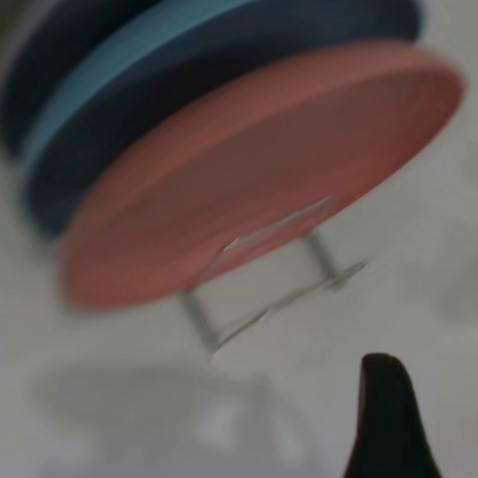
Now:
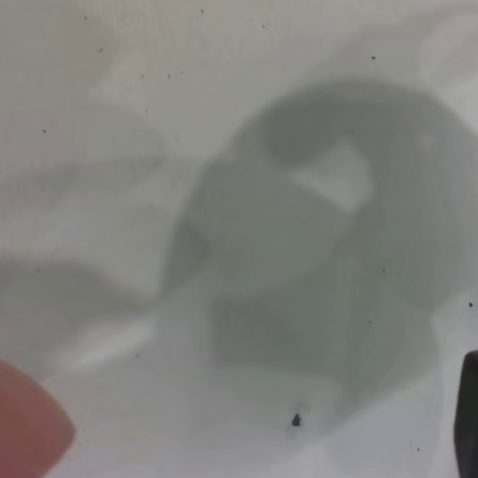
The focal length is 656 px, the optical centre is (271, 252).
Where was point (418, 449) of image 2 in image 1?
out of view
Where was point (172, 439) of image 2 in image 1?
[468, 219]
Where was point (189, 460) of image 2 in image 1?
out of view
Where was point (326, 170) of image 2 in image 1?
out of view
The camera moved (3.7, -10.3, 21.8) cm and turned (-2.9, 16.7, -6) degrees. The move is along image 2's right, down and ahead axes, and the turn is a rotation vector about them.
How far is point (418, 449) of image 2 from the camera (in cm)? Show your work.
Match in image 1: out of view, so can't triangulate
Estimated depth ≈ 27.9 cm
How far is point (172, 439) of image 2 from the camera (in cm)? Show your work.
Match in image 1: (468, 219)
Lens distortion: small
With the camera's turn undone = (468, 219) rotated by (2.9, -16.7, 6) degrees = (276, 198)
Shift in y = 198 - 439 = -241 px
Pixels from centre = 198 - 252 = -54 px
Depth = (focal length × move down - pixels from centre × move ahead) / shift = (656 × (-10.3) - (-54) × 21.8) / (-241) = (-6756.8 - (-1177.2)) / (-241) = -5579.6 / (-241) = 23.2 cm
